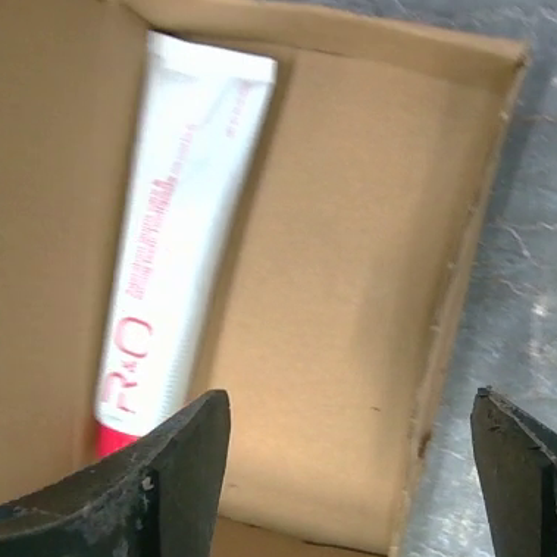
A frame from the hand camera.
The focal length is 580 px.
The axial distance from the jaws to the box at (328, 338) is 6.1 centimetres.
The sideways correction needed to align the end effector with the box at (328, 338) is 0.8 centimetres to the left.
